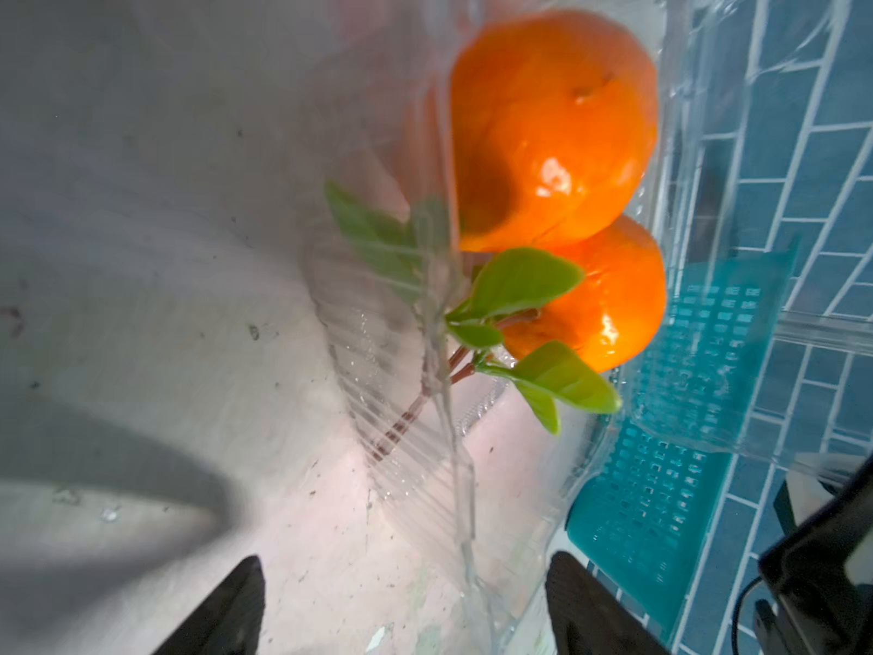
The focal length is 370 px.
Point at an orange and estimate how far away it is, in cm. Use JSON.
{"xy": [555, 103], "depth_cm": 7.4}
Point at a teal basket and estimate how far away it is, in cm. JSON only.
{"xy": [642, 510], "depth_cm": 34.2}
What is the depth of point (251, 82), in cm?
7.9
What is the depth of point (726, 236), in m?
0.470
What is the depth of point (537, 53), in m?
0.073
